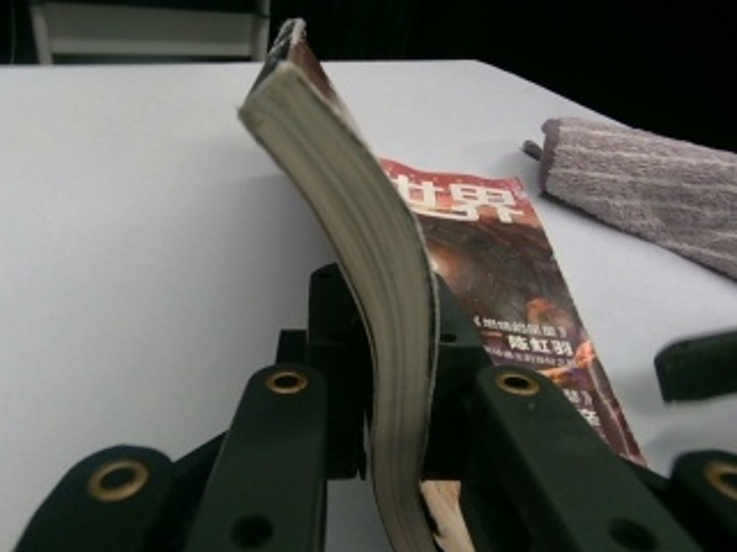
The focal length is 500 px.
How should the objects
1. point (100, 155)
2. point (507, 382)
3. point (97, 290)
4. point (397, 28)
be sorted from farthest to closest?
point (397, 28) > point (100, 155) > point (97, 290) > point (507, 382)

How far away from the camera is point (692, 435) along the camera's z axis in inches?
7.96

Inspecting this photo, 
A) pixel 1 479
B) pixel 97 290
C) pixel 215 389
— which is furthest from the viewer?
pixel 97 290

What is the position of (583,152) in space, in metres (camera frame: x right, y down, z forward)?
(0.139, -0.080, 0.339)

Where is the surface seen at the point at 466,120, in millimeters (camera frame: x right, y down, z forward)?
(84, -136, 448)

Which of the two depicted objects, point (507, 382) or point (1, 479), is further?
point (1, 479)

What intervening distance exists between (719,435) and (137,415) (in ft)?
0.710

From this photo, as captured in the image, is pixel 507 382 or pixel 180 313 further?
pixel 180 313

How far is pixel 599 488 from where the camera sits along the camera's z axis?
5.5cm

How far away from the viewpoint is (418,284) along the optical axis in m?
0.067

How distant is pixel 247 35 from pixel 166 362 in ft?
6.102

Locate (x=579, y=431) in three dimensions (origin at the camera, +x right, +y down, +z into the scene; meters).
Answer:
(0.026, 0.020, 0.066)

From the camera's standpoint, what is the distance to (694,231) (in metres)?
0.323

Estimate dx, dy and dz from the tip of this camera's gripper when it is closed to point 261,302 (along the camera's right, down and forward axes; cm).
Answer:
(-4.4, 0.3, 9.1)

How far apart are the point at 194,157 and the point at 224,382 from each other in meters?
0.171

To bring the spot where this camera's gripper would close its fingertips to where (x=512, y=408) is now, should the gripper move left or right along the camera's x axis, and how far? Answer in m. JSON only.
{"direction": "right", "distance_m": 0.020}

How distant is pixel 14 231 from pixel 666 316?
31.3 cm

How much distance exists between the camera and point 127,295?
0.625ft

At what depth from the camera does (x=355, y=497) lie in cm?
14.7

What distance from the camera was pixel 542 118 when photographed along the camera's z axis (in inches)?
19.61

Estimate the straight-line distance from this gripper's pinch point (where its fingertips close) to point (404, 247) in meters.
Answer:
0.050

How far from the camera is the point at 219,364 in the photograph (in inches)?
6.88

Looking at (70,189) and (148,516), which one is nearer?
(148,516)

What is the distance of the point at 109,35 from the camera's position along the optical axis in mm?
1522

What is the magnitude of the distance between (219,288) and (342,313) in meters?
0.130

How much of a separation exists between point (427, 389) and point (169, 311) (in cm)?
14.4

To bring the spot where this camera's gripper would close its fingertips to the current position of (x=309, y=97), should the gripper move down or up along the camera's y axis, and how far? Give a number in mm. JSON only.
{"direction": "up", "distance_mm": 28}
